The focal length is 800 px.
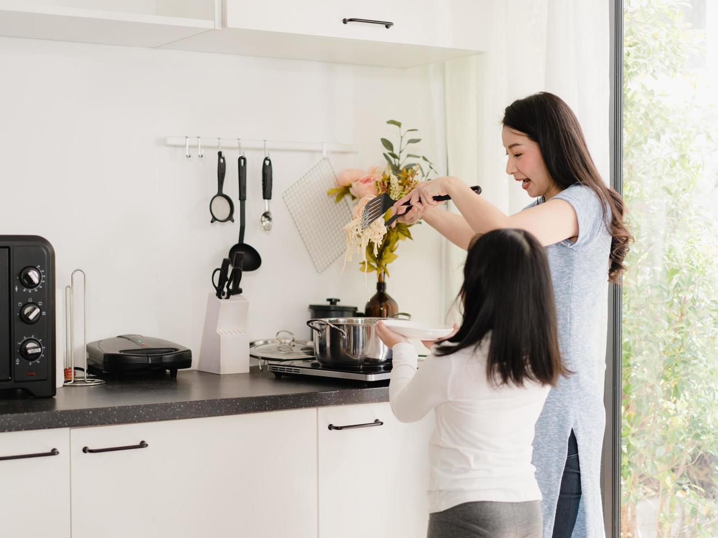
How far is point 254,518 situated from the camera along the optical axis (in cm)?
180

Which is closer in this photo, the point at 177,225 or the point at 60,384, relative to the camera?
the point at 60,384

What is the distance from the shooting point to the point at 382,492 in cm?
193

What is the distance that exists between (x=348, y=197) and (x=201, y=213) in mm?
465

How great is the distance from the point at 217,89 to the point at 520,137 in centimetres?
102

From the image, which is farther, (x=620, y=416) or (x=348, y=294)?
(x=348, y=294)

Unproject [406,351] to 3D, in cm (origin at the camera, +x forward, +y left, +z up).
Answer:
(153, -9, -16)

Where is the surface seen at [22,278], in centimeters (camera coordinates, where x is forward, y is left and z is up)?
(171, 73, -2)

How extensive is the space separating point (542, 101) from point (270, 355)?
941 millimetres

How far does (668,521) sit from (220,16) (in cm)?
170

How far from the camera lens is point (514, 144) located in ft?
5.47

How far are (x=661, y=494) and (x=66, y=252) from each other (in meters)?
1.67

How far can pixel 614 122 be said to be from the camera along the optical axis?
208 cm

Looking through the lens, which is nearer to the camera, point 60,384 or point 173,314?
point 60,384

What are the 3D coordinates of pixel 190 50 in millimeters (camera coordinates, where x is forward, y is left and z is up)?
(2260, 481, 623)

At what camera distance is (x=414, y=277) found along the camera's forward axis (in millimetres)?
2599

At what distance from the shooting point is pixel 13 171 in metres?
2.06

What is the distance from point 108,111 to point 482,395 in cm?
139

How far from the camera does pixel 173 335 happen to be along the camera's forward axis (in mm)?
2260

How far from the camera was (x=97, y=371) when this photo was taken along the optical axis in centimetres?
204

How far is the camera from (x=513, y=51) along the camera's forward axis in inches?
87.6
